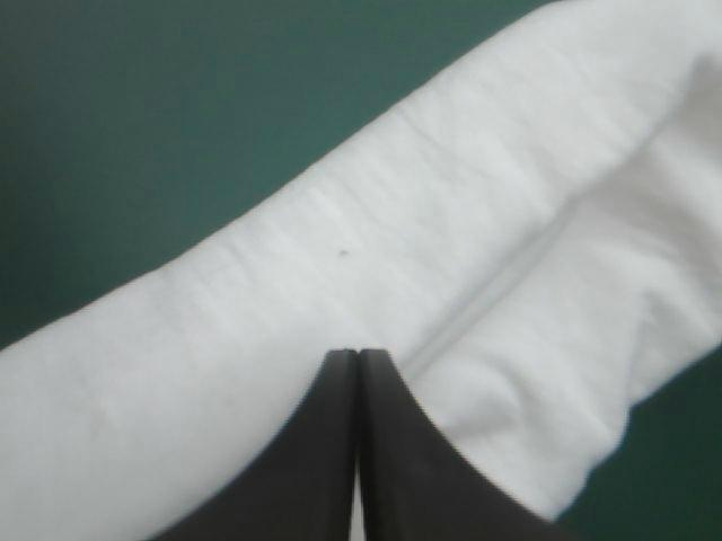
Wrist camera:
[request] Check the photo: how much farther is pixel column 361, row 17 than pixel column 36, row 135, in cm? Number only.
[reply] 3.1
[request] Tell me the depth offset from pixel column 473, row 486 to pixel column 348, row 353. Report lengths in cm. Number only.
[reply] 4.4
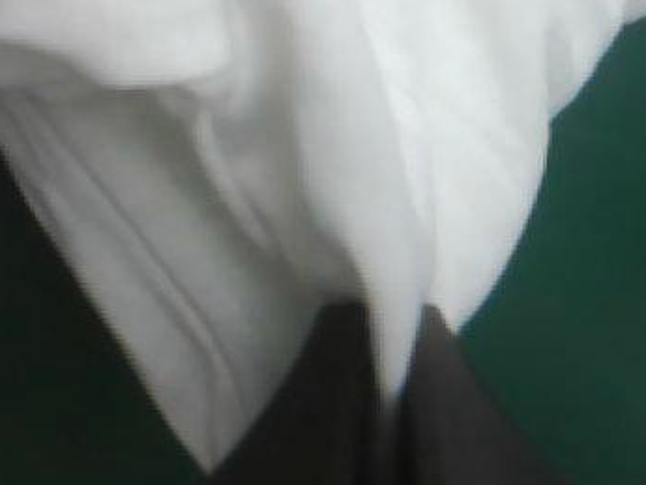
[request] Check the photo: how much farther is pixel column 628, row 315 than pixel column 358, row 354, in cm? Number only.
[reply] 8.7
